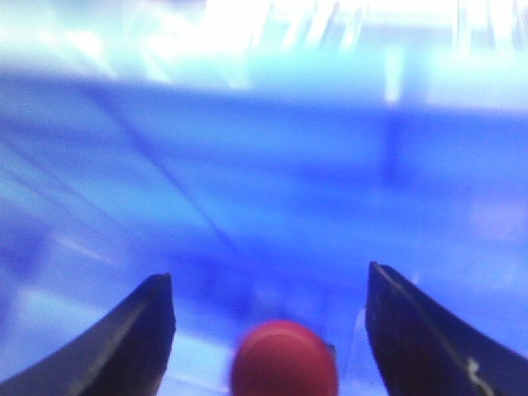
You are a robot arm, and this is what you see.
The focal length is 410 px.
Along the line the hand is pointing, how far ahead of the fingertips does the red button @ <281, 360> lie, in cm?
Something like 1.7 centimeters.
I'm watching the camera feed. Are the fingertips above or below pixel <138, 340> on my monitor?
The fingertips appear above pixel <138, 340> in the picture.
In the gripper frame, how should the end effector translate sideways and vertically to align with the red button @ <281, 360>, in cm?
Go 0.4 centimeters to the right and 3.8 centimeters down.
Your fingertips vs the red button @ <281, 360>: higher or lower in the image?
In the image, the fingertips appear higher than the red button @ <281, 360>.
